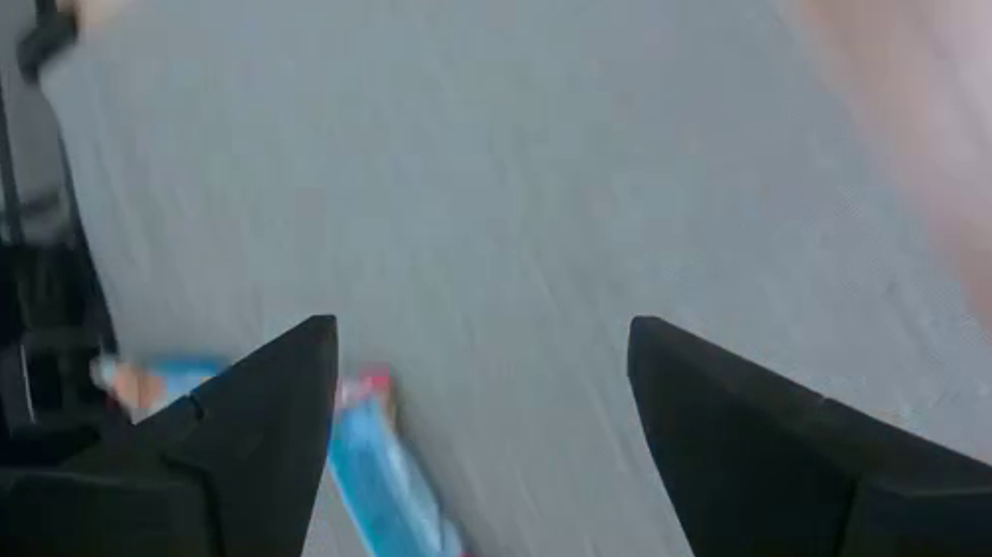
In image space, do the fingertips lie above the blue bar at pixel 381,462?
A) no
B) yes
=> B)
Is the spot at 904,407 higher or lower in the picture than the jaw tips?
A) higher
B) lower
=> B)
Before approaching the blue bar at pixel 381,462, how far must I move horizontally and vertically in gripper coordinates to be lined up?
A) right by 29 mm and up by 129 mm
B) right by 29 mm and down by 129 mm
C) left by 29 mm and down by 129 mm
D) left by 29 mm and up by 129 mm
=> C)
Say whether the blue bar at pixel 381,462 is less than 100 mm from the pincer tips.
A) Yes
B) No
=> B)
